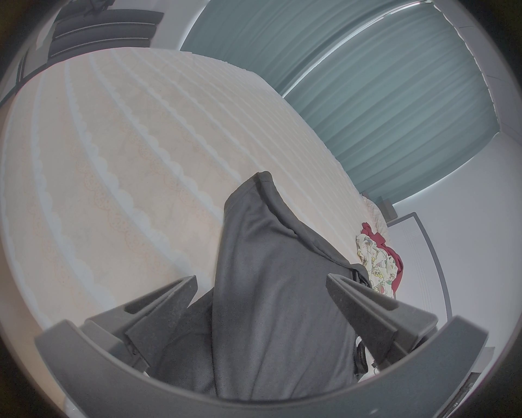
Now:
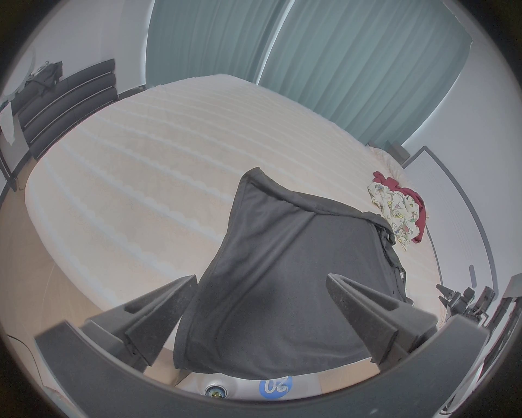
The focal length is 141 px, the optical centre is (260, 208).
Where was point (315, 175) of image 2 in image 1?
[313, 209]
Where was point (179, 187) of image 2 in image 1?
[147, 160]
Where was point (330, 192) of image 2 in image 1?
[323, 232]
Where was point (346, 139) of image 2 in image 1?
[346, 181]
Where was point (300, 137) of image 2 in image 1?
[308, 162]
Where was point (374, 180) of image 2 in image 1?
[362, 231]
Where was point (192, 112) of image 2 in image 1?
[209, 88]
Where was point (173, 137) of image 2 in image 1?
[173, 101]
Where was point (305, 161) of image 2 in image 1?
[308, 189]
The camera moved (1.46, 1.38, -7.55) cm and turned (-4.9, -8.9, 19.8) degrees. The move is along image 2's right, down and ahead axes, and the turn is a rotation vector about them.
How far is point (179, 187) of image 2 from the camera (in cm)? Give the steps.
In image 1: (147, 160)
Lens distortion: too large to triangulate
Depth ≈ 23.7 cm
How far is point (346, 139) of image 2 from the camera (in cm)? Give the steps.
In image 1: (346, 181)
Lens distortion: too large to triangulate
Depth ≈ 87.4 cm
